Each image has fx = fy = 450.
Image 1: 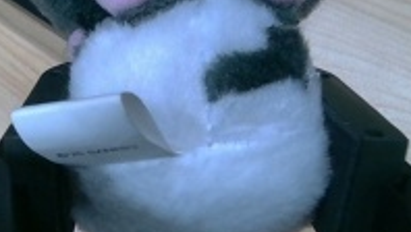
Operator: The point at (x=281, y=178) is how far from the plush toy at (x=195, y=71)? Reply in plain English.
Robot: It comes to 2.3 centimetres.
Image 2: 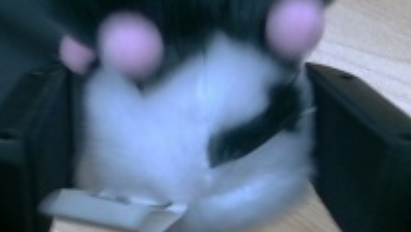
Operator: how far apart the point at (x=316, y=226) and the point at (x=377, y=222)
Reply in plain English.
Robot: I'd say 12.1 centimetres.
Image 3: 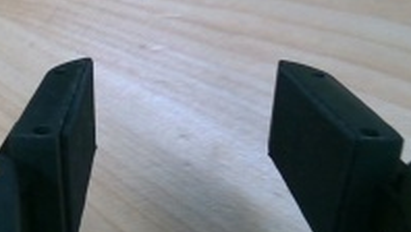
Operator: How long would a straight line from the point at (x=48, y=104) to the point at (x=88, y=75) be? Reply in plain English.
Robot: Straight line: 1.7 centimetres.
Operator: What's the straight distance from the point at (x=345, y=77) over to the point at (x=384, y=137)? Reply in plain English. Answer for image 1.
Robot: I'd say 18.8 centimetres.
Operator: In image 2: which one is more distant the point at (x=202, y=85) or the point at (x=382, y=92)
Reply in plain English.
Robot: The point at (x=382, y=92) is further.
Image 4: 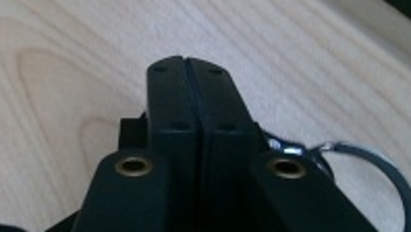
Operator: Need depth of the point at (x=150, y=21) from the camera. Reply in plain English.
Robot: It's about 13.2 centimetres away.
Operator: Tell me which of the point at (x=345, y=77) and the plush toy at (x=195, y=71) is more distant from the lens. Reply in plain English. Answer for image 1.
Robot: The point at (x=345, y=77), it's more distant.
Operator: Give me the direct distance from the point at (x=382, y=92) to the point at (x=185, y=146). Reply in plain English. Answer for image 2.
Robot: Estimated: 14.6 centimetres.
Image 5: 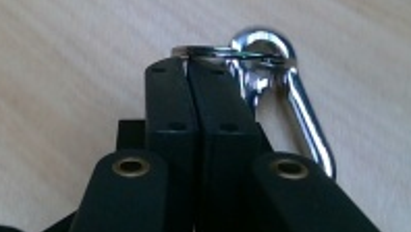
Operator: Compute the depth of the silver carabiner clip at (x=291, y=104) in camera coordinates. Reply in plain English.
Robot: The depth is 11.6 centimetres.
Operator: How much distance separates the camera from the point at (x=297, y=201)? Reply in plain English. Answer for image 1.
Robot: Roughly 8.2 centimetres from the viewpoint.
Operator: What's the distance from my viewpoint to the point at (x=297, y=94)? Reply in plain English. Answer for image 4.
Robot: Looks like 12.7 centimetres.
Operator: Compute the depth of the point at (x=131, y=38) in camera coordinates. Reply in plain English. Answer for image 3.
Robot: About 15.6 centimetres.
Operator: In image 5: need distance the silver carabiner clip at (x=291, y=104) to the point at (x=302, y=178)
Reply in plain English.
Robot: I get 4.6 centimetres.
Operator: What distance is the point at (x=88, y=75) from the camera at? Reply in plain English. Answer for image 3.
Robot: 9.3 centimetres.
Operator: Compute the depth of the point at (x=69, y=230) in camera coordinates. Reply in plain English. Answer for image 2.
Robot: About 19.1 centimetres from the camera.
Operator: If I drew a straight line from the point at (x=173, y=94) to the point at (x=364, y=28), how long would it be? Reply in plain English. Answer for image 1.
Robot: Estimated: 21.9 centimetres.
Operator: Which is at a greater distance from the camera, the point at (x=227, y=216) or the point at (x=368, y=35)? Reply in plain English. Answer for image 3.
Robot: My answer is the point at (x=368, y=35).
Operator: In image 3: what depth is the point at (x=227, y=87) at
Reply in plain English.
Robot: Around 14.8 centimetres.
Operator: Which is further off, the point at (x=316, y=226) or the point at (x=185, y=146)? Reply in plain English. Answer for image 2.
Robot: The point at (x=316, y=226), by depth.
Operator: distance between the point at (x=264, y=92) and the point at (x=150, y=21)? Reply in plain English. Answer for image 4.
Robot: approx 3.9 centimetres
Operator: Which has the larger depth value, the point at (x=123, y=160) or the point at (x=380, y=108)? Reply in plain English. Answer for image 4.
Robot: The point at (x=380, y=108) is further away.
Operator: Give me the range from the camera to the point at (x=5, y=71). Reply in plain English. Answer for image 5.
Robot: Its depth is about 12.0 centimetres.
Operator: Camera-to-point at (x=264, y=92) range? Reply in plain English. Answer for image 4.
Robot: The depth is 12.6 centimetres.
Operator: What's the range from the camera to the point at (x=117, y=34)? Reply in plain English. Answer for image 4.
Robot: That's 12.9 centimetres.
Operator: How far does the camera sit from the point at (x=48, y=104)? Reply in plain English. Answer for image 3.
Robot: 7.8 centimetres from the camera.
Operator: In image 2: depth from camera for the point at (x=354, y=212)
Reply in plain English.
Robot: Its depth is about 8.3 centimetres.
